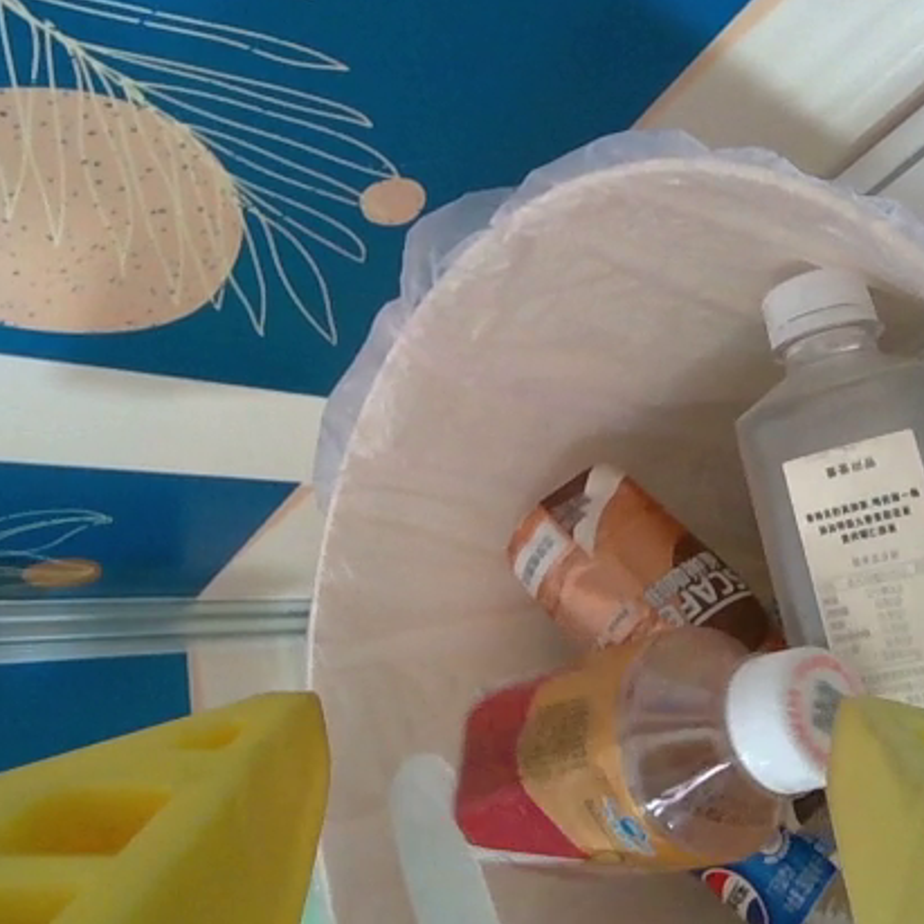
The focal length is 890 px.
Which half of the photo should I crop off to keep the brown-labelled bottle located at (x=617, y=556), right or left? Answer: left
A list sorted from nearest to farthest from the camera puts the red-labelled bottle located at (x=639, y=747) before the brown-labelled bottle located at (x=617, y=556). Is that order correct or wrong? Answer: correct
